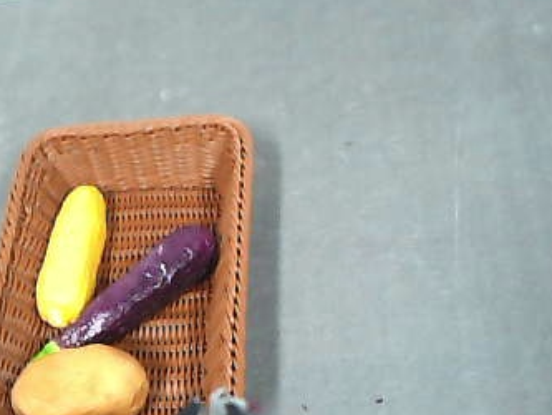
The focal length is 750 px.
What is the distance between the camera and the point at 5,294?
52.8cm

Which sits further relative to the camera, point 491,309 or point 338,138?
point 338,138

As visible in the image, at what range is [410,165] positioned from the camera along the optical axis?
0.647 m

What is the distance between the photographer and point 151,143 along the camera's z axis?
24.10 inches

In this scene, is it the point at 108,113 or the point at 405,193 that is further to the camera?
the point at 108,113

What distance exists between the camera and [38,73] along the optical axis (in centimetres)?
75.4

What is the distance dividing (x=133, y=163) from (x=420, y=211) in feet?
0.785

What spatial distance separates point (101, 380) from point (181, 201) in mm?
197

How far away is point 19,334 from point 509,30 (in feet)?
1.702

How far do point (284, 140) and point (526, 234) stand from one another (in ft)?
0.714

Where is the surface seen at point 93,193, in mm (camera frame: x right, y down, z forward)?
(-148, -12, 600)

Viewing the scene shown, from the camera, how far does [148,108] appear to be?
711mm

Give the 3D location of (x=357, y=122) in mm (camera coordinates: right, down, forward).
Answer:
(72, -75, 681)

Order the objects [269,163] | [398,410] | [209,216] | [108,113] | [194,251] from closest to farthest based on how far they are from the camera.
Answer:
[398,410]
[194,251]
[209,216]
[269,163]
[108,113]

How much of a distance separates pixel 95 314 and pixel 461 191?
0.311m

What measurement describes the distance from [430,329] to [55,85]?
43.6cm

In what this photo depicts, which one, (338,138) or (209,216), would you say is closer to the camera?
(209,216)

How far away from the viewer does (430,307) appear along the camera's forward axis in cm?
56.4

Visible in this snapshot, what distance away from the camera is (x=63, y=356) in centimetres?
48.3

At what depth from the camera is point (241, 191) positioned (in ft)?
1.861

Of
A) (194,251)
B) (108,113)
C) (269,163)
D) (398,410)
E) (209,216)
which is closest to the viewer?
(398,410)

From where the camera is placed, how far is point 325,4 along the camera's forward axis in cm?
78.1

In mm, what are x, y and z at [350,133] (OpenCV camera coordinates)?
(65, -64, 674)
